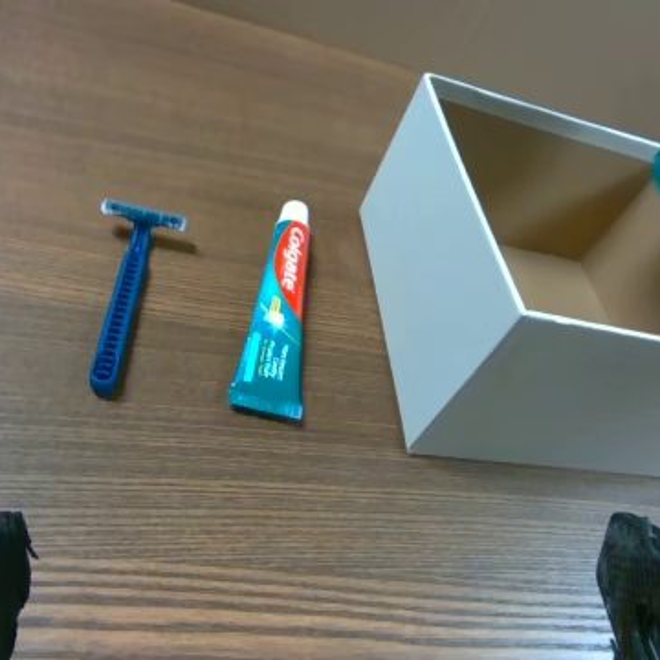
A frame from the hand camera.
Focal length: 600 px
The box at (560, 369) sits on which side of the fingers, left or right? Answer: right
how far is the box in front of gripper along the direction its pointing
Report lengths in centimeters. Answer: 13.8 centimetres
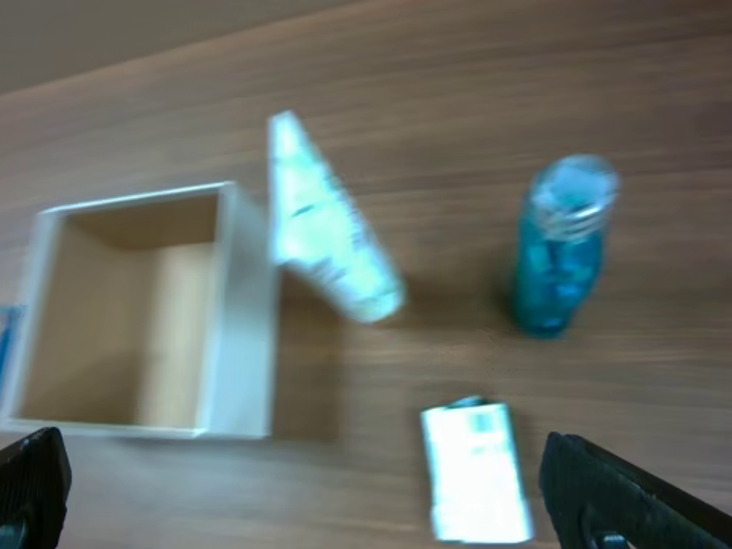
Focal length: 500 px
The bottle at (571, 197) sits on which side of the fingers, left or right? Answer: right
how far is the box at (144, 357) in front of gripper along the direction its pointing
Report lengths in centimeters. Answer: 32.4 centimetres
